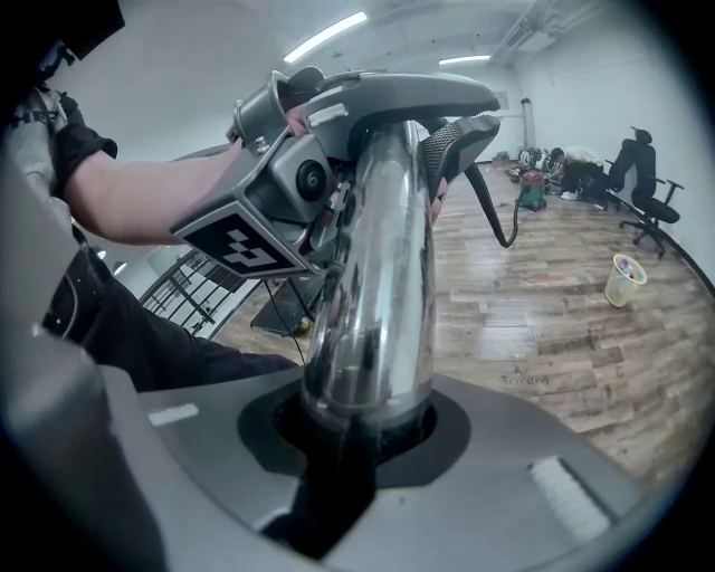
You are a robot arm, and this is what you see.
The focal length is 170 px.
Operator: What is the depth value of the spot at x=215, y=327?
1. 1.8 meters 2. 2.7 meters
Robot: 1
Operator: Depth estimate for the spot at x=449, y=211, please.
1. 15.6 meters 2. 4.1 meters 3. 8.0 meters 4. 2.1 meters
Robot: 4
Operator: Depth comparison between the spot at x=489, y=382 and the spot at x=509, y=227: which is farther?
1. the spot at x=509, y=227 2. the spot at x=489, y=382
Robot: 1
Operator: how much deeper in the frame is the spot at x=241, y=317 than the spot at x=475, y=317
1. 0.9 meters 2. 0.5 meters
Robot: 1
